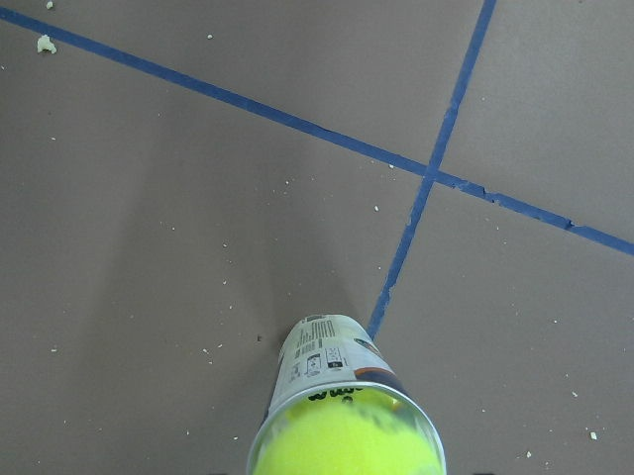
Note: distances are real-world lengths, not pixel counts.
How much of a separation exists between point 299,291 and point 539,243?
207 mm

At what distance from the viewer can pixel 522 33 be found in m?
0.390

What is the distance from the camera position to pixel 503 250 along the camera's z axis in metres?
0.389

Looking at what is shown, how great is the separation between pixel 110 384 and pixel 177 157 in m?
0.198

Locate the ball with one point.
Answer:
[348, 447]

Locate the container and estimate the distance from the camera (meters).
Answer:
(333, 360), 0.234 meters

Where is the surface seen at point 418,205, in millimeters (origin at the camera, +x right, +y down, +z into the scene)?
(86, -29, 388)

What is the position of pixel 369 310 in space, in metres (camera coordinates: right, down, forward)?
(0.045, 0.060, 0.386)

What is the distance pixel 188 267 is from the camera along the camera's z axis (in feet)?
1.263

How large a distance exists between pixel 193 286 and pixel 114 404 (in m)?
0.119

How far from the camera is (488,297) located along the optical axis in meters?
0.388

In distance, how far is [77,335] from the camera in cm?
38.3

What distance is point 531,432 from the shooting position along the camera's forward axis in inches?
15.27

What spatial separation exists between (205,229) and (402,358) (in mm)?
198

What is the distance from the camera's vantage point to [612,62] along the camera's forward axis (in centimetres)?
39.1

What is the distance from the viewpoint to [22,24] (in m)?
0.386
